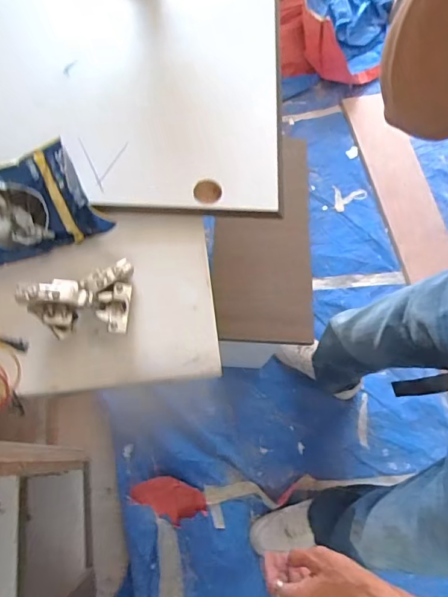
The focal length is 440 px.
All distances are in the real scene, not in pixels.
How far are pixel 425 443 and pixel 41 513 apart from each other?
1.00m

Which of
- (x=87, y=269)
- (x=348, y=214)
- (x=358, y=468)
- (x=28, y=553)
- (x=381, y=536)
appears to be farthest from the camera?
(x=348, y=214)

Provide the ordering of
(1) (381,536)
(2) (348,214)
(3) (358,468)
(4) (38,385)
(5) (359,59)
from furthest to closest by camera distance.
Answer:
(5) (359,59)
(2) (348,214)
(3) (358,468)
(1) (381,536)
(4) (38,385)

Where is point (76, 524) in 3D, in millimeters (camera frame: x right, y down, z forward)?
(-371, 567, 1111)

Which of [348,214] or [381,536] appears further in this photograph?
[348,214]

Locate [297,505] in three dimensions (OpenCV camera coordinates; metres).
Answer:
(0.180, 0.510, 1.114)

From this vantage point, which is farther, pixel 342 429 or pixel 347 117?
pixel 347 117

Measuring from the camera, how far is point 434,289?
611 mm

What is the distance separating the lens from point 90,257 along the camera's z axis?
1.760ft

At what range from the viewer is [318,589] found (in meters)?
0.48

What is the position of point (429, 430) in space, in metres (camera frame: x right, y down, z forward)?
(0.548, 0.353, 1.216)

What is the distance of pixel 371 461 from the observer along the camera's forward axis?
1.20 metres

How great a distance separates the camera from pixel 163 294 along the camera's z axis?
0.52m

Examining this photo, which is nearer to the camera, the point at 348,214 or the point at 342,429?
the point at 342,429

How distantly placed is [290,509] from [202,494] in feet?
0.74

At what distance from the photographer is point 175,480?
1.15 metres

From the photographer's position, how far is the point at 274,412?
1.24 metres

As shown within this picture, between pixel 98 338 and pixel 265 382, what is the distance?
0.83m

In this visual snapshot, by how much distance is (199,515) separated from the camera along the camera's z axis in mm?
1131

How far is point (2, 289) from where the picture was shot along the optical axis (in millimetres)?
498

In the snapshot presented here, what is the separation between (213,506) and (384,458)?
468 mm

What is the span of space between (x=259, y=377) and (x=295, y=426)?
0.16 m

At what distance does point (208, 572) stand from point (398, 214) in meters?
1.17
